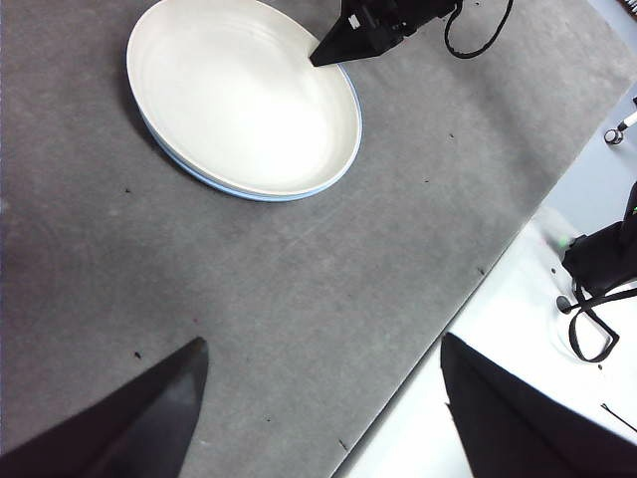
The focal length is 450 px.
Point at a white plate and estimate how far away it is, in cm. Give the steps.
Location: (262, 123)
Opposite edges: (136, 100), (356, 100)
Size in pixels = 356 - 136 = 220 px
Actual size: about 19.8 cm
Depth = focal length * actual size / size in pixels = 450 * 19.8 / 220 = 40.5 cm
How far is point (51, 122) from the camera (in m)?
0.338
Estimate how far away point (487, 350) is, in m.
0.417
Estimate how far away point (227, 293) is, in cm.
34.2
